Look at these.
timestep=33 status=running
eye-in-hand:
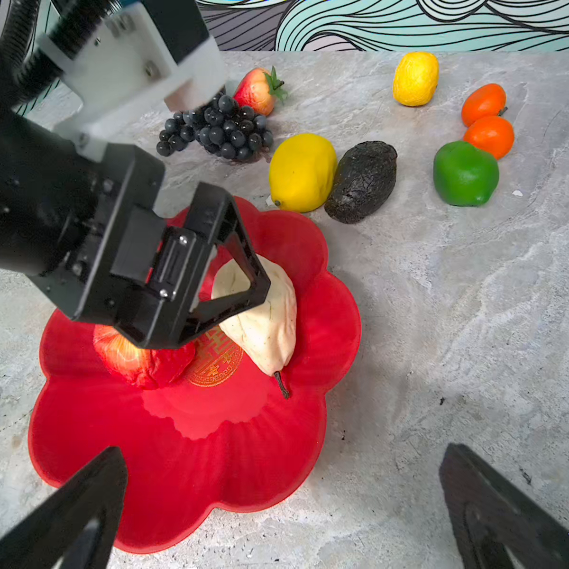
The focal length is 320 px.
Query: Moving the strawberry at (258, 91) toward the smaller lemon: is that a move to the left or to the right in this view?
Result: right
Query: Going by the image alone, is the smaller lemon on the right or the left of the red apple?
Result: right
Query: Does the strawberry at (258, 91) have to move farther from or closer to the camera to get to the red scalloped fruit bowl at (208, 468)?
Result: closer
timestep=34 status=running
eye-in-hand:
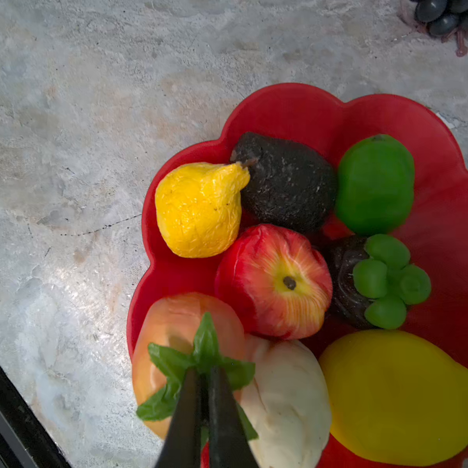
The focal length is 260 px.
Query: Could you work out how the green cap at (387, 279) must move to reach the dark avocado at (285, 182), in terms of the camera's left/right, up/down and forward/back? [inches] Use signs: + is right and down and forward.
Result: [-2.1, -2.1, +0.4]
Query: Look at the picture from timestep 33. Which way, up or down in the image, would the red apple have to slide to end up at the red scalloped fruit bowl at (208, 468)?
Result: down
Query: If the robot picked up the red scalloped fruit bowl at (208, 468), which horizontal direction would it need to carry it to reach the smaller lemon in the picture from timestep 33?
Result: right
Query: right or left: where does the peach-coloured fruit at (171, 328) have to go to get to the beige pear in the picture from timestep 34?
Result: right
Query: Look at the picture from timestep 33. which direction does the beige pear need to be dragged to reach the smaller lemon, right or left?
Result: right
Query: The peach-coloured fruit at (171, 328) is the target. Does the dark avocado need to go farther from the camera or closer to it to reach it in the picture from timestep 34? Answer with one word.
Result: closer
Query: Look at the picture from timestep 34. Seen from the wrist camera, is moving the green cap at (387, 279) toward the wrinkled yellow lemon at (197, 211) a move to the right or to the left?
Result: left
